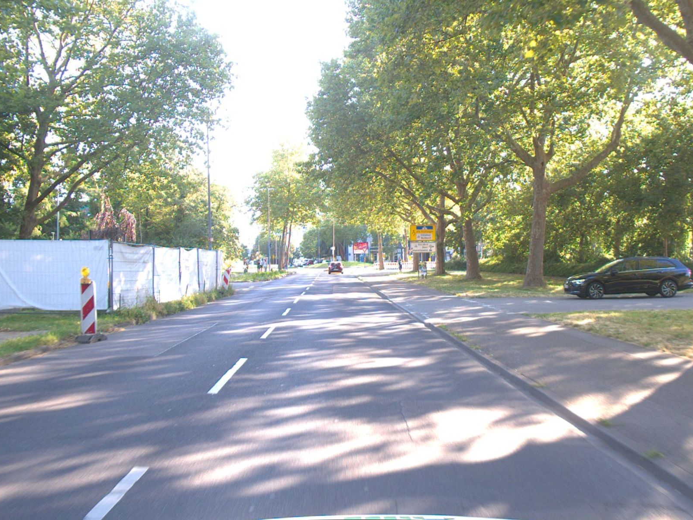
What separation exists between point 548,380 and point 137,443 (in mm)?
5569

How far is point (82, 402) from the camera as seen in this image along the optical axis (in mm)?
8647

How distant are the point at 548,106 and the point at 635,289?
827cm

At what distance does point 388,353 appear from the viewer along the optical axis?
42.3 feet

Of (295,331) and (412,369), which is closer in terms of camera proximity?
(412,369)

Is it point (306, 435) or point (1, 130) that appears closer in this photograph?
point (306, 435)

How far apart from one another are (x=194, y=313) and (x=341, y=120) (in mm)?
19987

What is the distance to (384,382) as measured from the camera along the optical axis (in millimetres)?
9831

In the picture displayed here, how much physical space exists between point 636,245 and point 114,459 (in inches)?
1656

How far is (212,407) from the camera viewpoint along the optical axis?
8158mm

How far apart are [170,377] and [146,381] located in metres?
0.43

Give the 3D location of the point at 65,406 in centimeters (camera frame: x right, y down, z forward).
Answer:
(-342, 170, 860)

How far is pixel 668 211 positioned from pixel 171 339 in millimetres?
26588

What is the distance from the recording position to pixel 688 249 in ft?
112

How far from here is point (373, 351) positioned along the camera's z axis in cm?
1322

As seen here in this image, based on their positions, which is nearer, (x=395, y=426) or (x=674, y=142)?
(x=395, y=426)

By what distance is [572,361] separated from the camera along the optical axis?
1133 cm

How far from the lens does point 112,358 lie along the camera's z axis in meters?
13.1

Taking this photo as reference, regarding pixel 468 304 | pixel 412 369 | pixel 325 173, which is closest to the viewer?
pixel 412 369

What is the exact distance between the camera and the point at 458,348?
13969 mm

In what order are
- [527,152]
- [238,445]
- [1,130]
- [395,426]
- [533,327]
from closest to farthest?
[238,445], [395,426], [533,327], [1,130], [527,152]

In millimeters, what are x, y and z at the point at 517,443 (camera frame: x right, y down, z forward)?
(1595, 1630, 6505)

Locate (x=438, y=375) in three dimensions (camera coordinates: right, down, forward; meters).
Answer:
(1.37, 1.63, 10.33)
